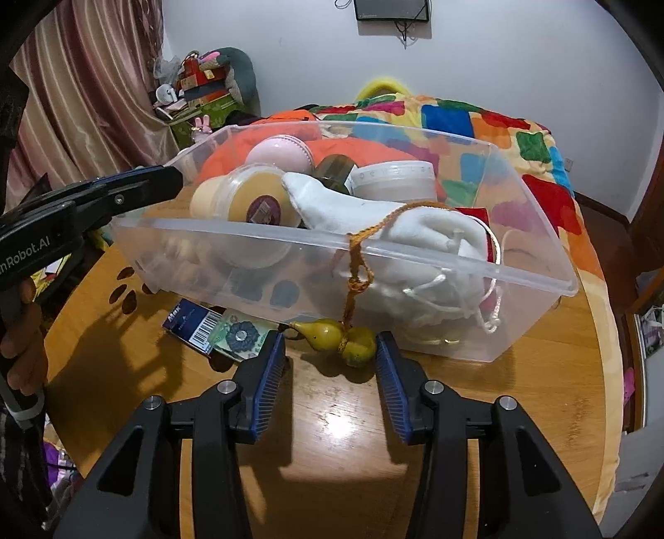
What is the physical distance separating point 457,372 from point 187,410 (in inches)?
5.13

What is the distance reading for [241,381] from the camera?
0.266ft

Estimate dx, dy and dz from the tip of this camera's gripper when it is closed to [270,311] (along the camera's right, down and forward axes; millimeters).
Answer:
(-32, -17, 7)

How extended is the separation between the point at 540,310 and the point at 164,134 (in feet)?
6.585

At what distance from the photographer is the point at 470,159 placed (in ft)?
0.551

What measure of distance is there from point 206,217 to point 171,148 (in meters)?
1.843

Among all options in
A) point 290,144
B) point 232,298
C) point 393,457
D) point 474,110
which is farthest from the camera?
point 474,110

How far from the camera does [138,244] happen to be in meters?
0.125

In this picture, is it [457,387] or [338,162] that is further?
[338,162]

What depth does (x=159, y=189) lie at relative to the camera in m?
0.107

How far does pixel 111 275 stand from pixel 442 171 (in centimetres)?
33.4

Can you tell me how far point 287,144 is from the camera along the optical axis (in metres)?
0.193

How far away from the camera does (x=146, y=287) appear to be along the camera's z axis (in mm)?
182

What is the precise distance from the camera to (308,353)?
137 mm

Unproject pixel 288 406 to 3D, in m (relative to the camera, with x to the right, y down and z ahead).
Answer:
(-0.019, 0.066, 0.117)

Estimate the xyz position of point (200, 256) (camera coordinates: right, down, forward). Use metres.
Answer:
(-0.062, -0.009, 0.116)

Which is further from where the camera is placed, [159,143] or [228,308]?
[159,143]

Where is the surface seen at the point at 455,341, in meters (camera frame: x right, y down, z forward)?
(0.065, 0.034, 0.115)

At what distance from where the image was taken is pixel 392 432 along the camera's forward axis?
0.104 meters

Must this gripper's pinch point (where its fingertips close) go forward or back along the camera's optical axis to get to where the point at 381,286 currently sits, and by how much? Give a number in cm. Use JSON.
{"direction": "back", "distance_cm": 2.9}

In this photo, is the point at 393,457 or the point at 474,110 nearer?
the point at 393,457

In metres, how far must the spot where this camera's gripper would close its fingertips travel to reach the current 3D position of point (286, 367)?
0.027

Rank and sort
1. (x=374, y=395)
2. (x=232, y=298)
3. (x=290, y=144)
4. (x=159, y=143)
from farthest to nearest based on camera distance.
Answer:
1. (x=159, y=143)
2. (x=290, y=144)
3. (x=232, y=298)
4. (x=374, y=395)

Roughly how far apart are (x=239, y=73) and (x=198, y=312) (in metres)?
1.794

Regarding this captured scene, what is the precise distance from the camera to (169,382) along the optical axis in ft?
0.413

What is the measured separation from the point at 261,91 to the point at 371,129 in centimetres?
177.3

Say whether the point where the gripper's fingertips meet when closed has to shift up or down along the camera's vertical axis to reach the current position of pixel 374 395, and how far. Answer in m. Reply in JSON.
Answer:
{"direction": "down", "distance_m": 0.024}
